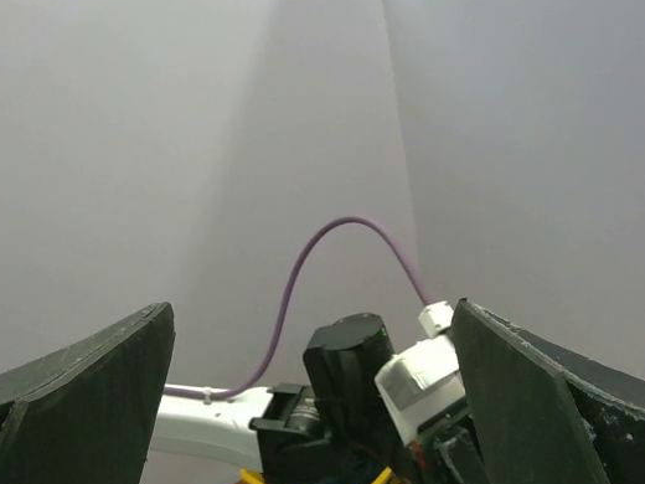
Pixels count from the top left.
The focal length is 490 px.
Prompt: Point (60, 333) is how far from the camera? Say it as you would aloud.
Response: Seventy-nine centimetres.

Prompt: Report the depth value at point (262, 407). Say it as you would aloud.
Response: Forty-four centimetres.

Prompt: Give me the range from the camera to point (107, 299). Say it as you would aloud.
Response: Eighty-two centimetres.

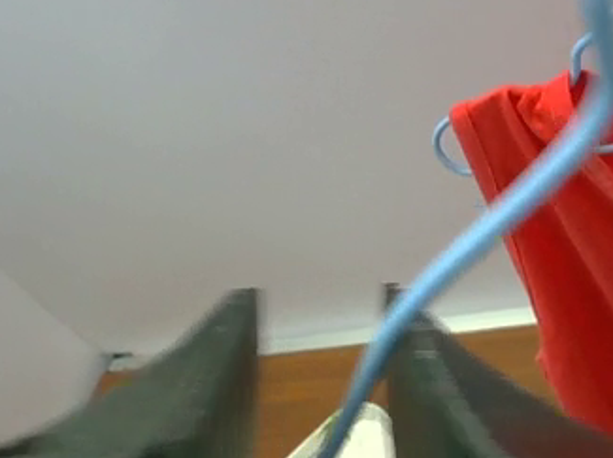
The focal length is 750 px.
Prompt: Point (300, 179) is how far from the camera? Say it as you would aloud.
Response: Seventy-two centimetres.

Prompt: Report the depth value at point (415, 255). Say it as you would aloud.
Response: Seventy-six centimetres.

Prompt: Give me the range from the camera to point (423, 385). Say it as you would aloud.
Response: Nine centimetres.

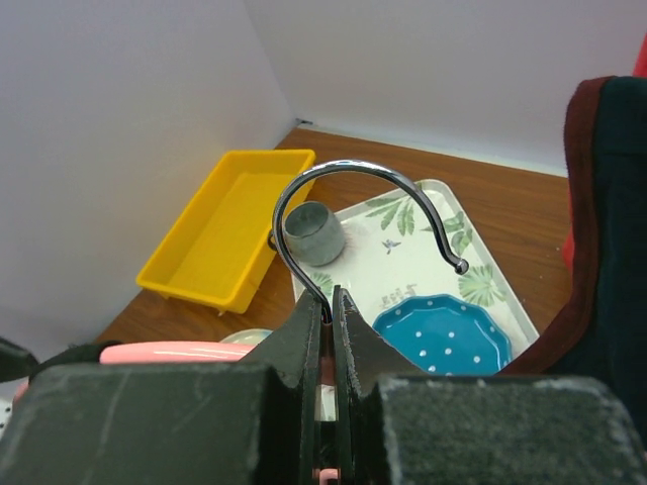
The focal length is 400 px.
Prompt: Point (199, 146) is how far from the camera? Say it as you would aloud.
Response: Eighty-seven centimetres.

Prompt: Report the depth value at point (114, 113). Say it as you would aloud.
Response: Seventy-two centimetres.

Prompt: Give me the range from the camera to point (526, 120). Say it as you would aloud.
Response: Sixty-six centimetres.

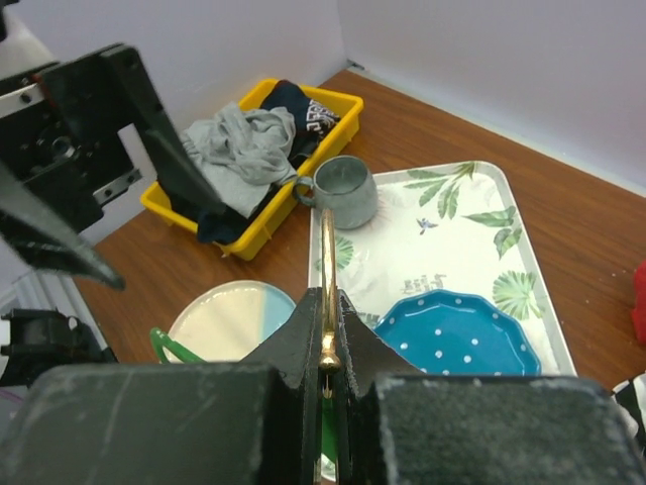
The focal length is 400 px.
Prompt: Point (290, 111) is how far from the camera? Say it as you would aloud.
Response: Sixty-eight centimetres.

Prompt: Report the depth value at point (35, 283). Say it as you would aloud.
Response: Sixty-nine centimetres.

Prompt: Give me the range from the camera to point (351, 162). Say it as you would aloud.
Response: Fifty-nine centimetres.

